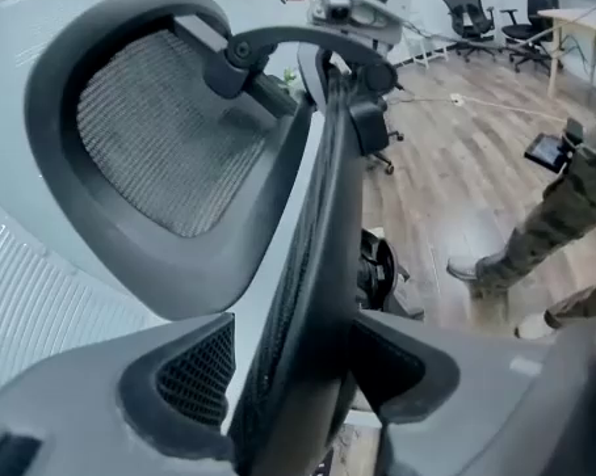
(1) camera-to-point at (401, 158) minus camera-to-point at (416, 240)?
Solution: 35.7 centimeters
(2) Give me the range from the camera to the point at (464, 273).
Solution: 76.7 centimeters
(3) camera to the point at (450, 181) distance pls
Solution: 105.0 centimeters
(4) Work out which of the point at (440, 60) and the point at (440, 232) is closer to the camera.
Solution: the point at (440, 232)
